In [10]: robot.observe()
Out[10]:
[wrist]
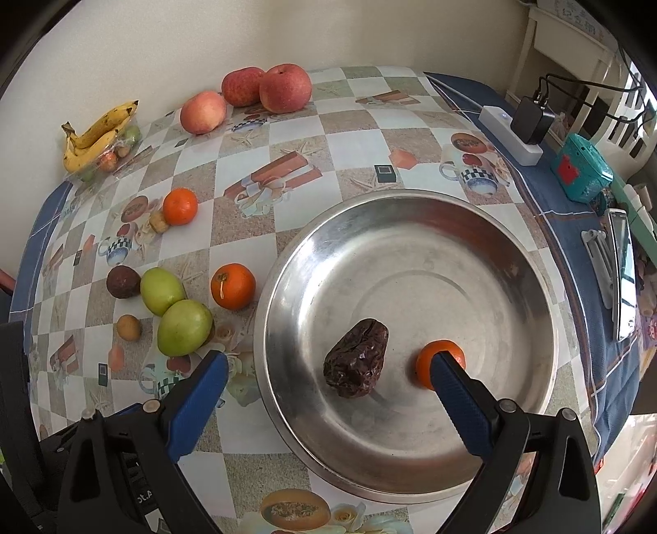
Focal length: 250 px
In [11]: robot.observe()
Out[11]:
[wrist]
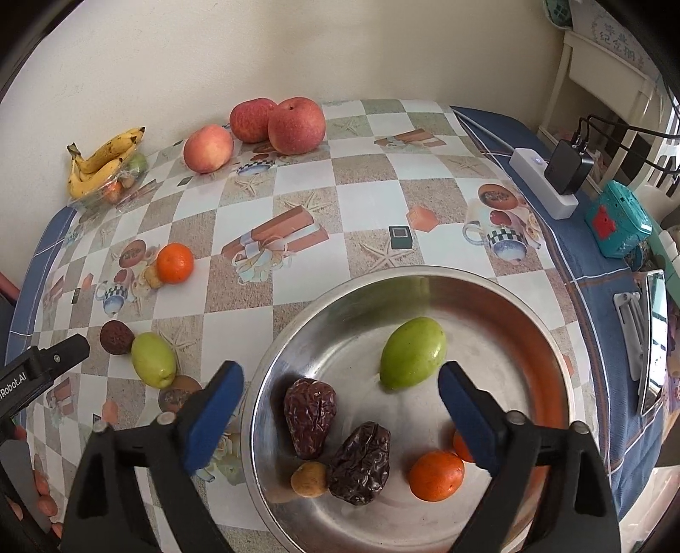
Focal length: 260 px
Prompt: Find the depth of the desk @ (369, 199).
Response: 24.1 centimetres, roughly.

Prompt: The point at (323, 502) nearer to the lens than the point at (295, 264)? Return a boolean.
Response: True

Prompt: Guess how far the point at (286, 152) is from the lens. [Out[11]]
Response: Somewhere near 28.7 centimetres.

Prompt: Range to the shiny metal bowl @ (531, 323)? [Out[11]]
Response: Somewhere near 15.2 centimetres.

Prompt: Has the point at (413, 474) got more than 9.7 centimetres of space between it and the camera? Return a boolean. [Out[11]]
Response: True

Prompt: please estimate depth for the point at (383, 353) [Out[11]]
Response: About 16.4 centimetres from the camera.

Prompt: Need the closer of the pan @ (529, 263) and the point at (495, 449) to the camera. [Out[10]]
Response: The point at (495, 449), it seems.

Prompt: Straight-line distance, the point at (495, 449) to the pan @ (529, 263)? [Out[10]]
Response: Somewhere around 17.6 centimetres.

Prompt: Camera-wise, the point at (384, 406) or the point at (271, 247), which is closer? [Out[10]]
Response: The point at (384, 406) is the nearer one.

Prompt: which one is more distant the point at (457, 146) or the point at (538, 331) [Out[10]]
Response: The point at (457, 146) is further.

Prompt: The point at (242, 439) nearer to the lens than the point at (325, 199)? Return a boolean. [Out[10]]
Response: True

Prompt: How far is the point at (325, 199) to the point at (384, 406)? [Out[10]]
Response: roughly 18.3 centimetres

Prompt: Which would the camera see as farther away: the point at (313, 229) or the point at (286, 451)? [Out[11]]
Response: The point at (313, 229) is the farther one.

